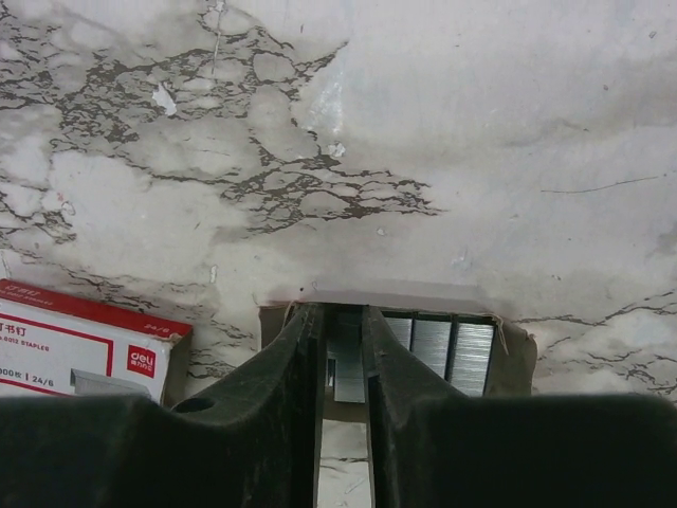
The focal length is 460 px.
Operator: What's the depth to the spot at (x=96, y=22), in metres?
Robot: 0.139 metres.
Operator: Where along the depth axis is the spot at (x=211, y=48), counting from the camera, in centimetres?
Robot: 13.8 centimetres.
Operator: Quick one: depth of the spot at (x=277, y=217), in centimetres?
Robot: 15.1 centimetres.
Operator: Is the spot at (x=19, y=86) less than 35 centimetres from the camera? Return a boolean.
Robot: True
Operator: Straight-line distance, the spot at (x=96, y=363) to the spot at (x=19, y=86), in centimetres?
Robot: 9.1 centimetres.
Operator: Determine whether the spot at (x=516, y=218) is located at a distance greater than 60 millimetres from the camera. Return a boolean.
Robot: True
